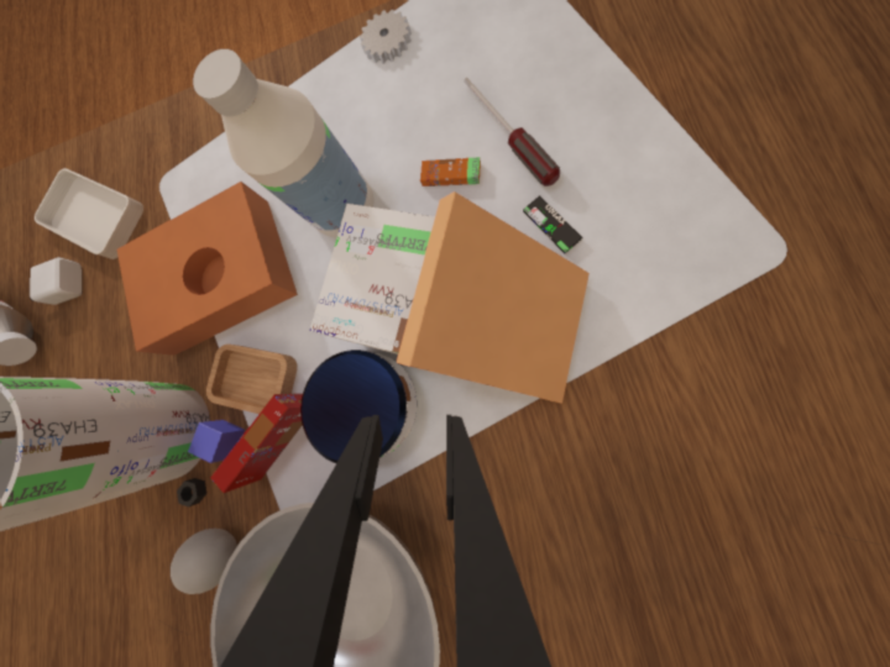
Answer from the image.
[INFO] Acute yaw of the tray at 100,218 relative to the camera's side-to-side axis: 25°
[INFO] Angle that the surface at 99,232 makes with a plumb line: 90°
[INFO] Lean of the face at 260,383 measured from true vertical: 90°
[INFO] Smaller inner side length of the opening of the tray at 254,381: 1.6 inches
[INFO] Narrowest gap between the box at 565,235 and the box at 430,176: 1.8 inches
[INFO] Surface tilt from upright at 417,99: 90°
